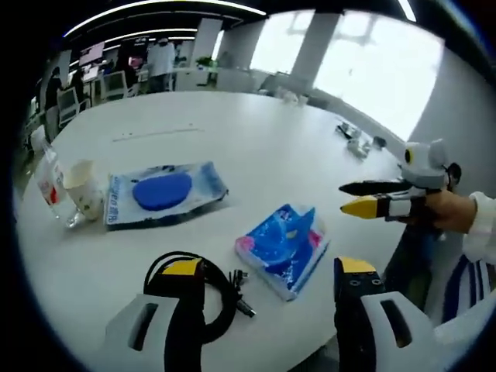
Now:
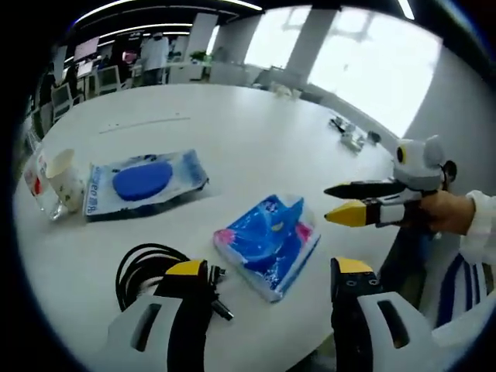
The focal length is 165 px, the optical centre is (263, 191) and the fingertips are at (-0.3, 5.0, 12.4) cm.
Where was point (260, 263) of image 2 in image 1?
[276, 266]
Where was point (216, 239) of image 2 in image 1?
[237, 245]
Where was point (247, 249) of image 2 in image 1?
[267, 254]
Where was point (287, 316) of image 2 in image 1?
[301, 313]
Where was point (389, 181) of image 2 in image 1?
[397, 181]
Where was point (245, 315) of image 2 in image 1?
[265, 313]
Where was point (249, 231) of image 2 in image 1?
[267, 238]
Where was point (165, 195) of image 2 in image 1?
[187, 206]
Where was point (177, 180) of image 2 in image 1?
[197, 192]
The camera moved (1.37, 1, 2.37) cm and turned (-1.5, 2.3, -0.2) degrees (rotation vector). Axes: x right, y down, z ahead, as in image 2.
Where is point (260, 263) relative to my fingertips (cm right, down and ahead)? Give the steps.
Same point in image 1: (276, 266)
Lens distortion: too large to triangulate
Depth ≈ 16.3 cm
Right of the camera ≈ -0.4 cm
Down from the camera ≈ 7.6 cm
From the fingertips = (right, down, depth) − fingertips = (-0.4, 7.6, 16.3) − (-0.3, 5.0, 12.4) = (-0.1, 2.6, 3.9) cm
Would closing now pinch that exact spot? no
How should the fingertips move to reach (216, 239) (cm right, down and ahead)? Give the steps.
Same point in image 1: (237, 245)
Lens distortion: too large to triangulate
Depth ≈ 18.2 cm
Right of the camera ≈ -5.6 cm
Down from the camera ≈ 5.6 cm
From the fingertips = (right, down, depth) − fingertips = (-5.6, 5.6, 18.2) − (-0.3, 5.0, 12.4) = (-5.3, 0.6, 5.8) cm
Would closing now pinch that exact spot? no
